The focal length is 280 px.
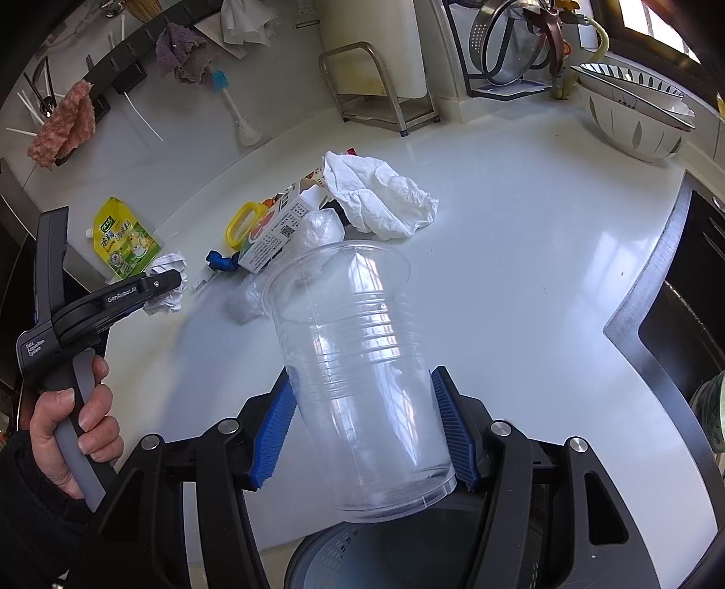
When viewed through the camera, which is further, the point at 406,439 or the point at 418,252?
the point at 418,252

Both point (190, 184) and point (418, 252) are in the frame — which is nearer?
point (418, 252)

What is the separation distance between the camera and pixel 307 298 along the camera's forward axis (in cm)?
10.6

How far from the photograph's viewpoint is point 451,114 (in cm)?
34.6

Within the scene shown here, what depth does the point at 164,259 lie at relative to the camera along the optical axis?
213mm

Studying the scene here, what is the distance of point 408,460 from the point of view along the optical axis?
87mm

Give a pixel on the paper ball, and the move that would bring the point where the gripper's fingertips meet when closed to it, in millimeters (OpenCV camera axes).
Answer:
(169, 264), offset (-187, -79, 88)

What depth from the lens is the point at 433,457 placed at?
88mm

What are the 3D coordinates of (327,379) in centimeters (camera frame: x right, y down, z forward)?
(-1.3, 2.5, 9.8)

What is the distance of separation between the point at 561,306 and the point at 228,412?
0.271 meters

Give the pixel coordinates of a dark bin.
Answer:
(389, 548)

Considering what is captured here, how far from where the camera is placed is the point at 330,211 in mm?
223

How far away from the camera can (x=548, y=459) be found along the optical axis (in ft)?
0.205

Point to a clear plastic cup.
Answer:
(357, 362)

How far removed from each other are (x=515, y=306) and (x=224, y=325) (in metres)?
0.264

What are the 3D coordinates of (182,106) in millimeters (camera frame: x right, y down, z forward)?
(-340, -380, 332)

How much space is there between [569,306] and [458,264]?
94 millimetres

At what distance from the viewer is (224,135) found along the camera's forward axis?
42.0 cm

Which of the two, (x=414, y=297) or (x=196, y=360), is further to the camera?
(x=196, y=360)

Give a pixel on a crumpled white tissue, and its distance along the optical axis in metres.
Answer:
(376,194), 0.243 metres

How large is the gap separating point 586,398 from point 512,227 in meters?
0.154
